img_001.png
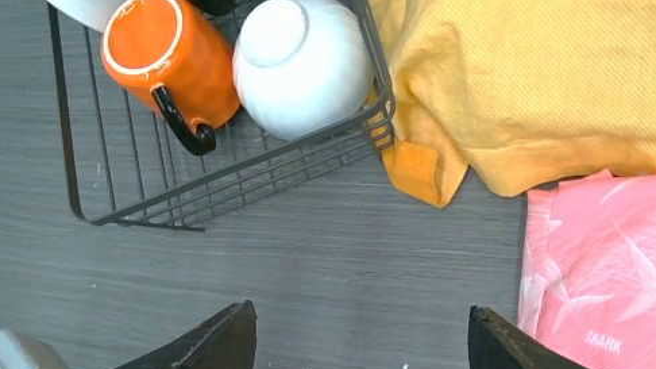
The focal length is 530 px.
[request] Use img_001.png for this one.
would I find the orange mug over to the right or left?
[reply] Left
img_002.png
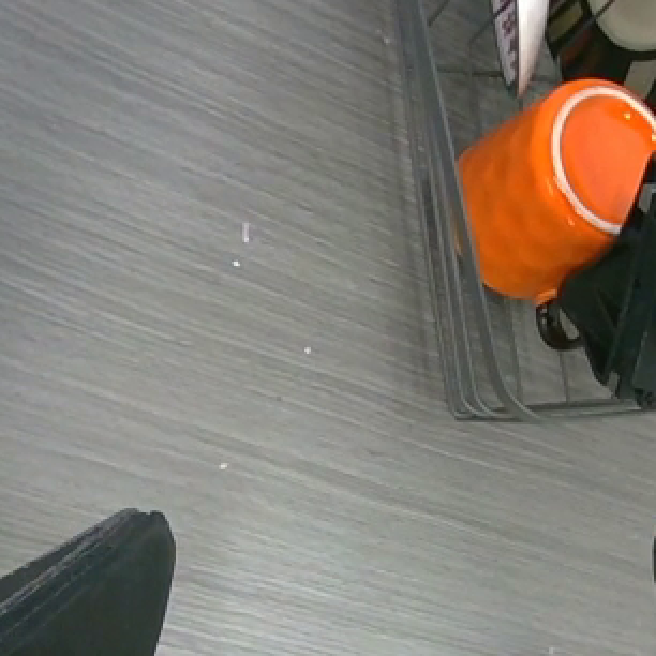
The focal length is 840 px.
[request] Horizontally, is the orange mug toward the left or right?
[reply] Right
